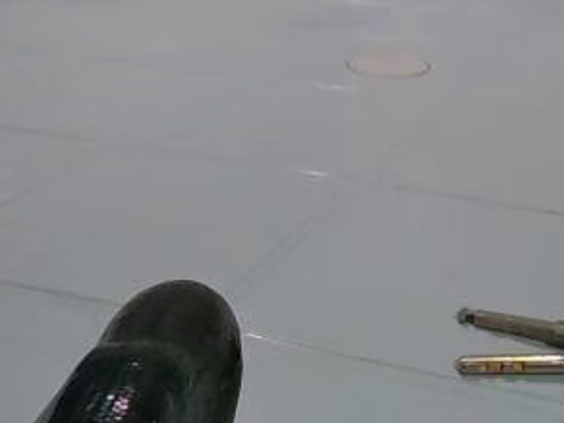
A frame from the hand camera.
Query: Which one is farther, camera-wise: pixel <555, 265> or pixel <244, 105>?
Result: pixel <244, 105>
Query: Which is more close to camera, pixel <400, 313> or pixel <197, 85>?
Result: pixel <400, 313>
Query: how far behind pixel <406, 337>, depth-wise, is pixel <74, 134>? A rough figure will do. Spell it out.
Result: one hundred forty-four millimetres
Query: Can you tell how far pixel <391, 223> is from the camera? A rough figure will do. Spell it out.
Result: two hundred eighty-seven millimetres
